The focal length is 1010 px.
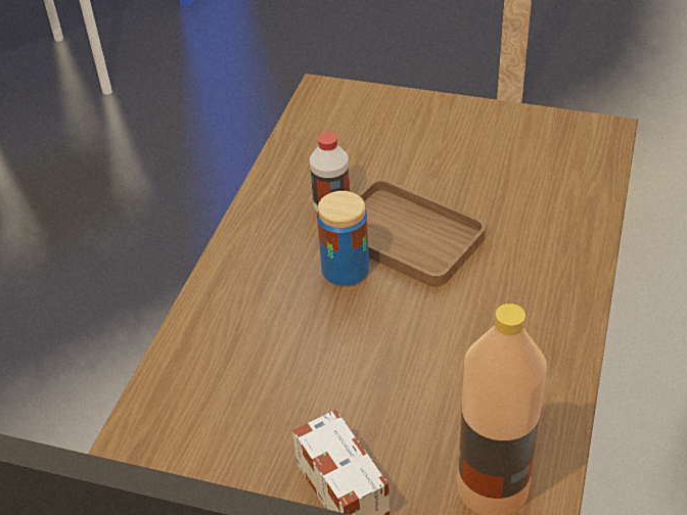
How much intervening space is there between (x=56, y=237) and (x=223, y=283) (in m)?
1.259

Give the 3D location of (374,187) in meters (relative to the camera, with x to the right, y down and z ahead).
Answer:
(0.051, -0.114, 1.638)

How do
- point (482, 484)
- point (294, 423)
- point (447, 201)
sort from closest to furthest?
point (482, 484) < point (294, 423) < point (447, 201)

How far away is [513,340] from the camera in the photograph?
102.6 centimetres

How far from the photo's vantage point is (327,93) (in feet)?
6.101

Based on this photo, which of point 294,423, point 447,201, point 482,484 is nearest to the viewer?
point 482,484

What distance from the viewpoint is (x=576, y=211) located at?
159.5 cm

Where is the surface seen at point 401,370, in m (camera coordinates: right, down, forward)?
(0.079, 0.155, 1.376)

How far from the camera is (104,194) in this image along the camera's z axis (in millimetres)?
2753

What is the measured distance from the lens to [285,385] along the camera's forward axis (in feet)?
4.482

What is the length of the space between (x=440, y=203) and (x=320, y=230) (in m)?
0.243

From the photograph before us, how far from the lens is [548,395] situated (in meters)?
1.332

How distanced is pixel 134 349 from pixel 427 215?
1.006m

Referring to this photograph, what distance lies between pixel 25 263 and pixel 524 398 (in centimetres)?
182.2

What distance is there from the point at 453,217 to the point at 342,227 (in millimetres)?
244

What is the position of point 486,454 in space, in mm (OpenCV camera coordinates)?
(160, 221, 1122)

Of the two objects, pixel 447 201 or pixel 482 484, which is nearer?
pixel 482 484

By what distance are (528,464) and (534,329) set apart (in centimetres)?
30.3

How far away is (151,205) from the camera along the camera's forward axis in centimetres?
271.0

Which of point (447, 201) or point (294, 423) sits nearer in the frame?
point (294, 423)

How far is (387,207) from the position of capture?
1.616 m

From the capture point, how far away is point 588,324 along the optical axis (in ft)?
4.660
